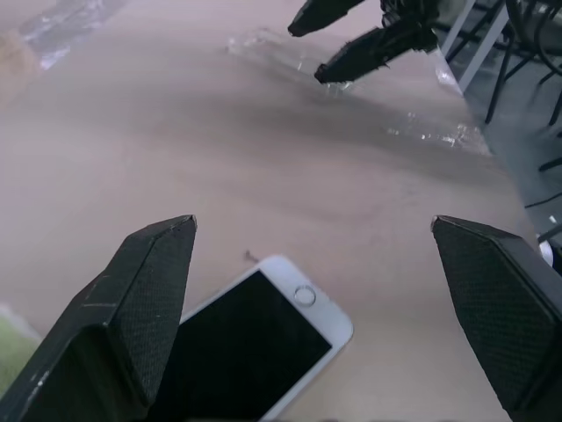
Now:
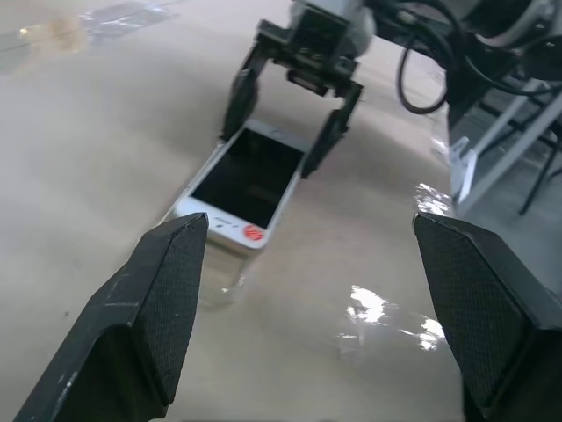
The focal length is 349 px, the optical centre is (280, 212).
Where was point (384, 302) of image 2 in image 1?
hidden
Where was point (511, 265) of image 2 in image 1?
on the gripper
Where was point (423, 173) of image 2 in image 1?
[445, 111]
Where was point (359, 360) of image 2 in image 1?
hidden
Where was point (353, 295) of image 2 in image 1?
hidden
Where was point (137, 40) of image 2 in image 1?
[109, 33]
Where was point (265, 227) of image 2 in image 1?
moved
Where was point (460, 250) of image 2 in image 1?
on the gripper
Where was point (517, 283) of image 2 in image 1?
on the gripper
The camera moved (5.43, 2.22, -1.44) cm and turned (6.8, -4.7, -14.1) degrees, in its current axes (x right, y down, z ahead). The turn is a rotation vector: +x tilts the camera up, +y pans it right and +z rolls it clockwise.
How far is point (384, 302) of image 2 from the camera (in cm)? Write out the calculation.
In image 1: hidden, so can't triangulate
Estimated depth ≈ 19.4 cm
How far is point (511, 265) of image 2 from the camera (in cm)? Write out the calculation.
In image 1: it moves with the camera, so can't triangulate
Estimated depth ≈ 6.7 cm
